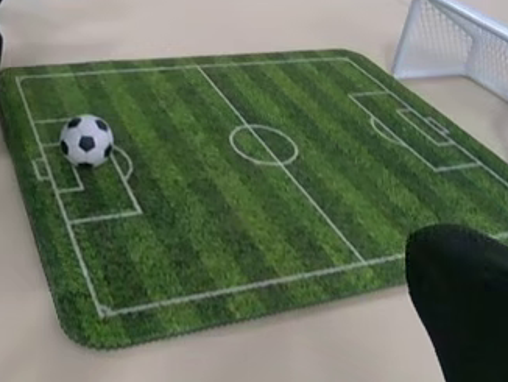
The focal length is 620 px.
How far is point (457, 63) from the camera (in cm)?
41.1
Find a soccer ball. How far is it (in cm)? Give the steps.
Pixel: (86, 137)
Endpoints: (86, 114), (86, 166)
Size in pixels = 166 - 114 = 52 px
True size ≈ 2.2 cm
Depth = focal length * true size / size in pixels = 620 * 2.2 / 52 = 26.2 cm
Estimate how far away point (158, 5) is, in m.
0.45
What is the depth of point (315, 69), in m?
0.39
